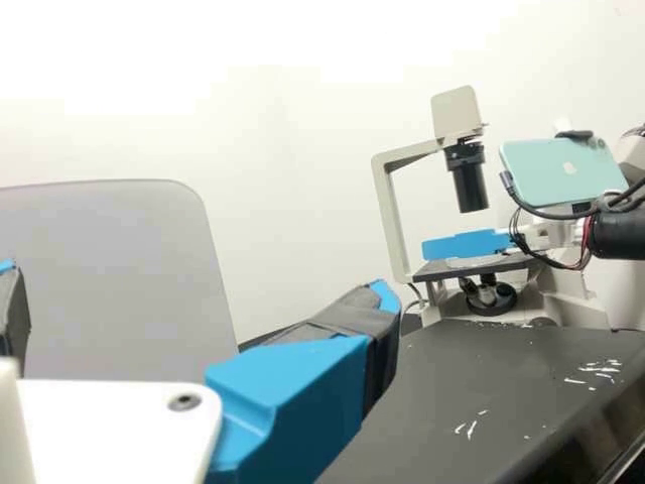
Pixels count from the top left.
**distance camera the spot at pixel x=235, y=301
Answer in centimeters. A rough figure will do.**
about 104 centimeters

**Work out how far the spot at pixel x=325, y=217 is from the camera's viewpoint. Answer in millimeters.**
about 1176 millimeters

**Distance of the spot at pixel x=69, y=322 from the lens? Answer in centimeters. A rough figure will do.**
about 34 centimeters

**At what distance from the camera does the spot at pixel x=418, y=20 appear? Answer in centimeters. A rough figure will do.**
about 94 centimeters

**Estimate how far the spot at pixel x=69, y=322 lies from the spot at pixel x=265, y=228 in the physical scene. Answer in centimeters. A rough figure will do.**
about 79 centimeters

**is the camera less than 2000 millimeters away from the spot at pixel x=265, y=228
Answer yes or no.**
yes

